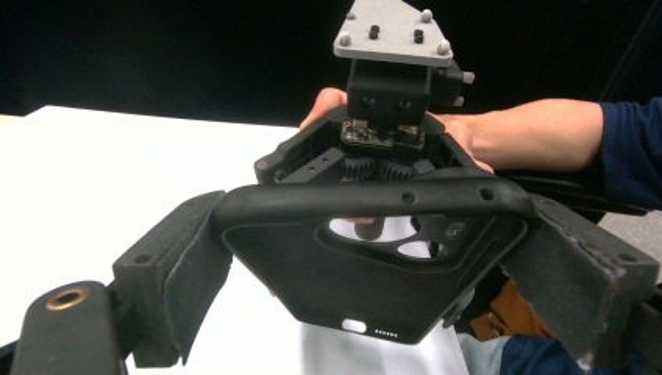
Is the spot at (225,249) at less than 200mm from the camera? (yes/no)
Yes.
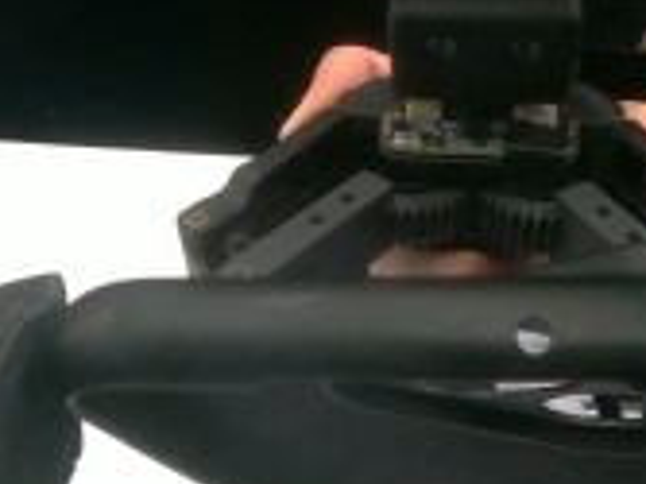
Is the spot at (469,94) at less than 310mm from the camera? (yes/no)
Yes.
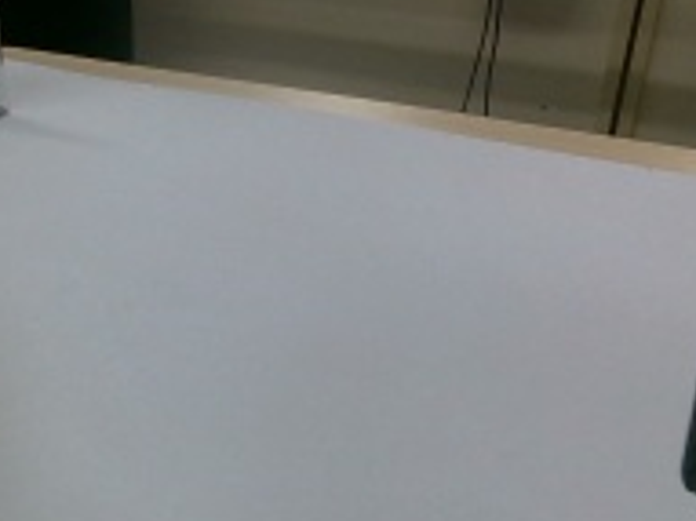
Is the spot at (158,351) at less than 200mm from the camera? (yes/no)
No.
